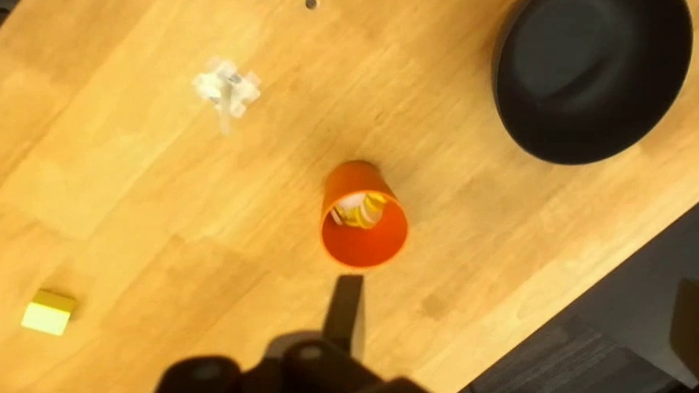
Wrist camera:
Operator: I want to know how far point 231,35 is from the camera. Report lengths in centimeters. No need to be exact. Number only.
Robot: 48
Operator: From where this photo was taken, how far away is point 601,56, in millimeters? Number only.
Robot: 508
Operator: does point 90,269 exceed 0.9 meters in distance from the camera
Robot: No
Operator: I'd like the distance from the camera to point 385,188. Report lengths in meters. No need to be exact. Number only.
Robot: 0.50
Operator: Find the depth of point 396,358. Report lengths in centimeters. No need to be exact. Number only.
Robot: 67
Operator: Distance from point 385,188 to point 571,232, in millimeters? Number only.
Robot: 244
